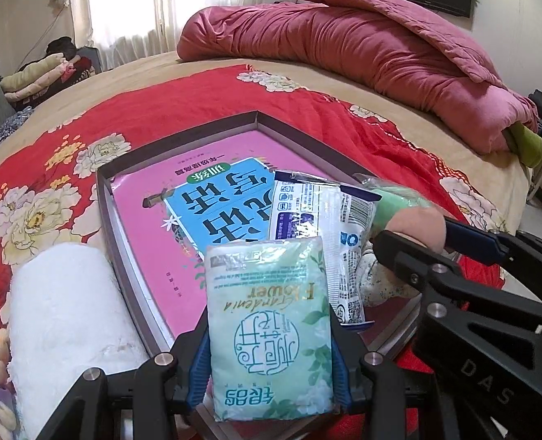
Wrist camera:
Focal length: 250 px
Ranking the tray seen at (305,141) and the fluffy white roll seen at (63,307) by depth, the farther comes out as the tray.
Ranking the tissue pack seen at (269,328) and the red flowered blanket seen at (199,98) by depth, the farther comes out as the red flowered blanket.
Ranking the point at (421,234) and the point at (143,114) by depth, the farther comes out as the point at (143,114).
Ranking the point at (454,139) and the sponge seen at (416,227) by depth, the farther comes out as the point at (454,139).
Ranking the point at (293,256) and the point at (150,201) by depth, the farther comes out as the point at (150,201).
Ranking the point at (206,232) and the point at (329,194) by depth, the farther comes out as the point at (206,232).
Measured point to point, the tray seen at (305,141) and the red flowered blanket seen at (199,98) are 31 cm apart.
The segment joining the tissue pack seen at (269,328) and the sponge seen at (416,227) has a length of 9 cm.
